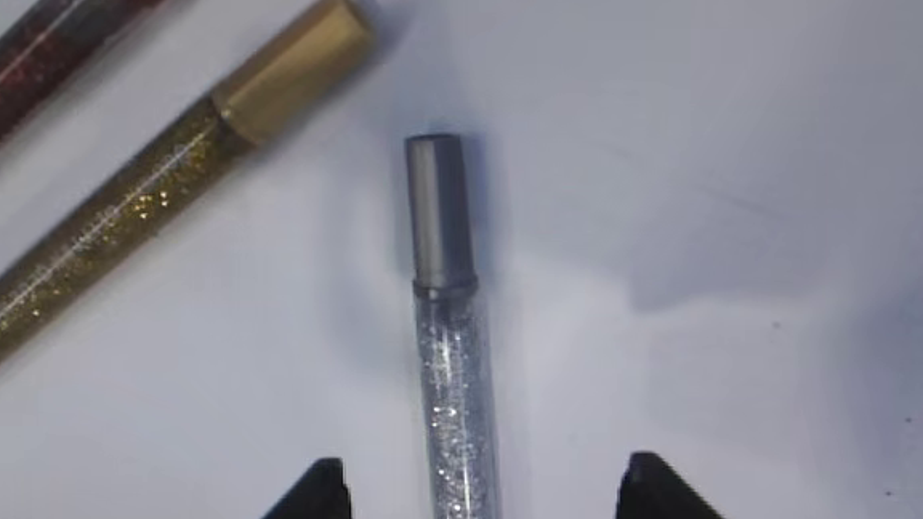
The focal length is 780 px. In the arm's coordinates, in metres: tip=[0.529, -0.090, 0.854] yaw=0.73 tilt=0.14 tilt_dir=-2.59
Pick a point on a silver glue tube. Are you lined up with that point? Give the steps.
Silver glue tube: at (454, 454)
Going straight down, the gripper lands at: (508, 326)
Offset right in the image ≈ -0.010 m
Offset up in the image ≈ -0.025 m
Image right, in the arm's axes = (cos(yaw), sin(yaw)) = (cos(0.73), sin(0.73)) = (0.745, 0.667)
Image up, in the arm's axes = (-sin(yaw), cos(yaw)) = (-0.667, 0.745)
Move = offset right × image right + offset up × image up = -0.010 × (0.745, 0.667) + (-0.025) × (-0.667, 0.745) = (0.009, -0.025) m
Target = tip + move = (0.529, -0.090) + (0.009, -0.025) = (0.538, -0.115) m
Distance to move = √(0.009² + (-0.025)²) = 0.027 m
Lined up (within 0.02 m)? 0.027 ≥ 0.02, so no
